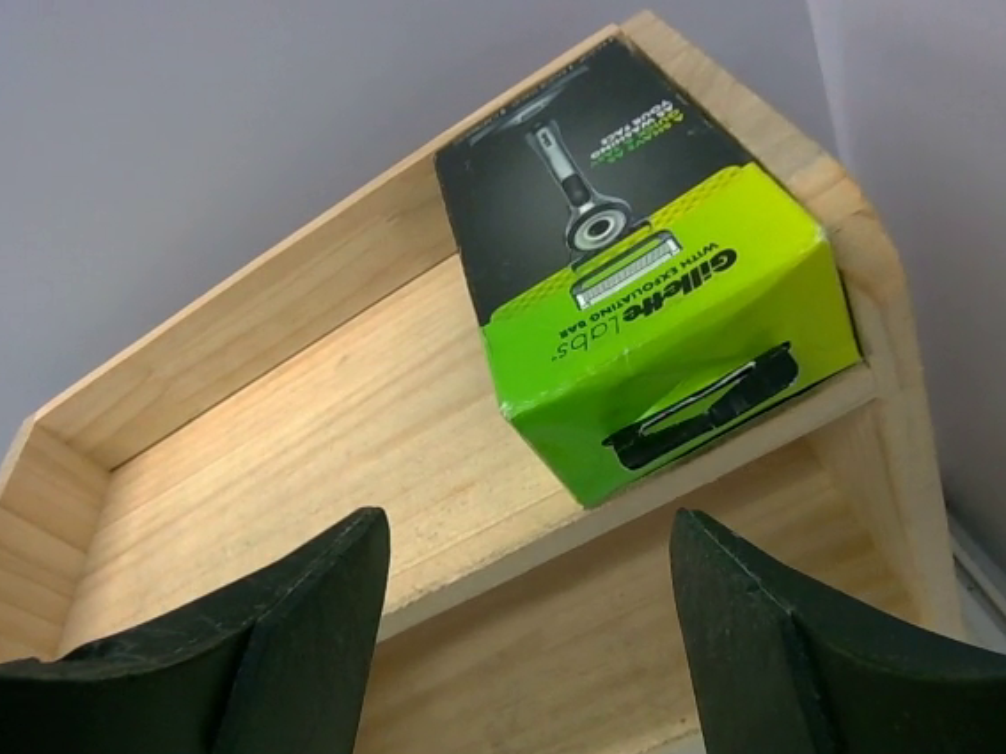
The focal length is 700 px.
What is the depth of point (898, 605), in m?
0.369
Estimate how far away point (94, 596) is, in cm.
34.2
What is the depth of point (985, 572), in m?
0.570
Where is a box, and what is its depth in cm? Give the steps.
Pixel: (659, 297)
Edge pixels: (484, 339), (773, 179)
Size in pixels = √((773 − 484)² + (339 − 179)²) = 330 px
Real size ≈ 9.7 cm
Distance from the camera = focal length × real size ÷ size in pixels = 700 × 9.7 ÷ 330 = 20.6 cm
